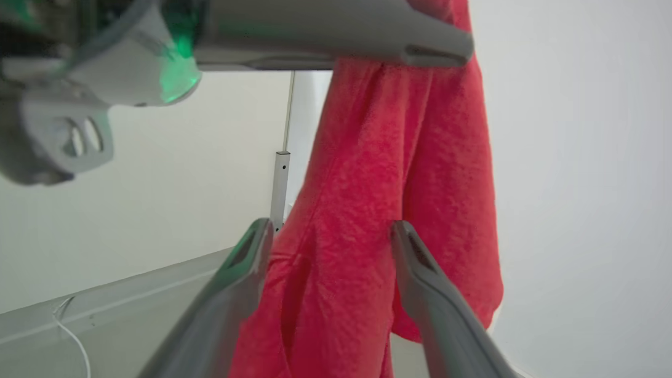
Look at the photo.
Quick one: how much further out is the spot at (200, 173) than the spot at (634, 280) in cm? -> 23.5
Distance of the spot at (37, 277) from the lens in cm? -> 55.5
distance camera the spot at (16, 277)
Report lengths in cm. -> 52.9
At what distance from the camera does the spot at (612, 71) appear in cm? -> 51.3
